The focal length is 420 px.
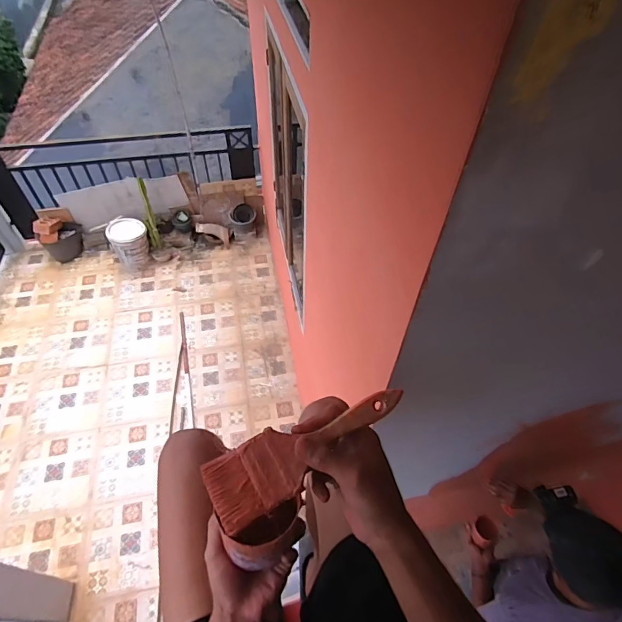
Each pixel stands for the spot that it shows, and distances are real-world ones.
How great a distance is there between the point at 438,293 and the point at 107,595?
7.658 ft

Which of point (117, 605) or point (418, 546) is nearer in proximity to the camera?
point (418, 546)

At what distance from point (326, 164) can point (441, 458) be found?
1.221 m

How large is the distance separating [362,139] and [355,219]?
0.258m

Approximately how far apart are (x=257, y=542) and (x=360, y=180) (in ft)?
3.793

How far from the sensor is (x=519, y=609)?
3.765 feet

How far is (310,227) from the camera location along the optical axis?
1.649 meters

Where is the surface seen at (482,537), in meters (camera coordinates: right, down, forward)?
(0.612, 0.806, 1.495)

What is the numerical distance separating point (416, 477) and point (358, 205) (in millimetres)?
1120

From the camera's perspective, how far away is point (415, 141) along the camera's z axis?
1119mm

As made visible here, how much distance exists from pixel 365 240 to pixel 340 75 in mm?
502

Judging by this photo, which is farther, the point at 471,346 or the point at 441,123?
the point at 471,346

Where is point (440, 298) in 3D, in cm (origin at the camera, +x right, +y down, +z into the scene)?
(45.2, -4.2, 146.3)

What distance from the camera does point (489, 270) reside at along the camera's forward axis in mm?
1310

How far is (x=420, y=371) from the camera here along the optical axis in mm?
1619

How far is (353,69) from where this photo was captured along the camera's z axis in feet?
3.919

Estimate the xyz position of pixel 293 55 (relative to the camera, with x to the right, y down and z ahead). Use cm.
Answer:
(-6.6, -94.4, 155.3)

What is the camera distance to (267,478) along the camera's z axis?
1.269ft

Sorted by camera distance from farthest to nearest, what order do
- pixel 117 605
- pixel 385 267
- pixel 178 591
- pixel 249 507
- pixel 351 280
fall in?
pixel 117 605
pixel 351 280
pixel 385 267
pixel 178 591
pixel 249 507

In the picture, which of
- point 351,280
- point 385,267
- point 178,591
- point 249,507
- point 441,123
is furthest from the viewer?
point 351,280

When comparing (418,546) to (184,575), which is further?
(184,575)

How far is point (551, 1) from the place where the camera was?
358mm

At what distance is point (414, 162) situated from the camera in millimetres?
1144
